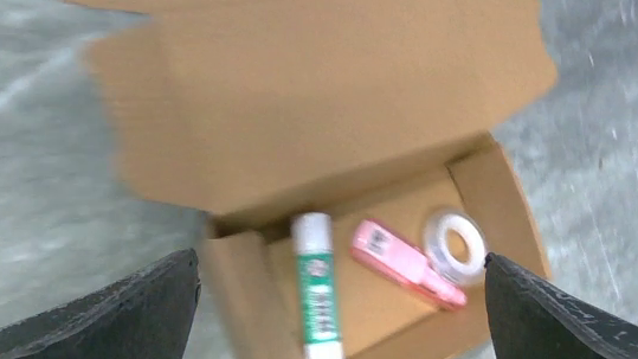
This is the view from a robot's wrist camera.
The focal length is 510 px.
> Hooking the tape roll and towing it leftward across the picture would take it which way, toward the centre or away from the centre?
Toward the centre
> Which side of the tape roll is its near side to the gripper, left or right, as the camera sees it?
Left
